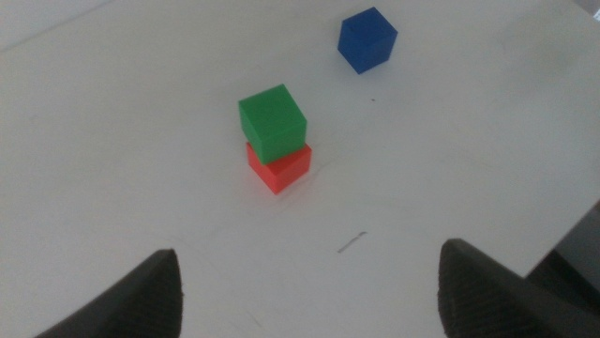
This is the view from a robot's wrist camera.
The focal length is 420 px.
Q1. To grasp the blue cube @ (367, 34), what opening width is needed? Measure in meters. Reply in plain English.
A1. Best guess: 0.068 m.

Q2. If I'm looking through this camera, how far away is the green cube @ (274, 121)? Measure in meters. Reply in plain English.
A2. Looks like 0.396 m.

